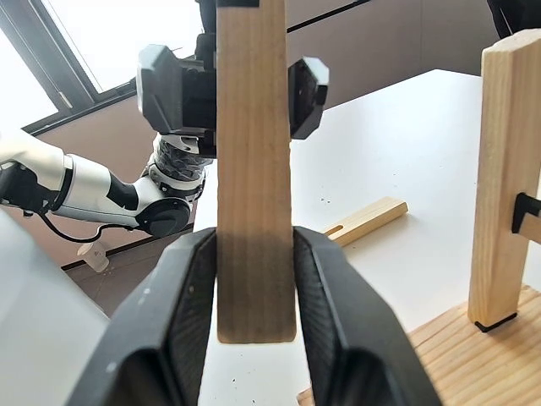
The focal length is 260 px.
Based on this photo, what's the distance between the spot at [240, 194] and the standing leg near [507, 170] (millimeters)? Estimated: 169 millimeters.
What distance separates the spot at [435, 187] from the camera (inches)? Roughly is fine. Around 15 inches.
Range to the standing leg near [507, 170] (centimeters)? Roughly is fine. Roughly 15 centimeters from the viewpoint.
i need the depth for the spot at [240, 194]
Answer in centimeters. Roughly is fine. 10 centimeters or so.
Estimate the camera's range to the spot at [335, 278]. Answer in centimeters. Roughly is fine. Approximately 7 centimeters.
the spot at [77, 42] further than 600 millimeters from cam Yes
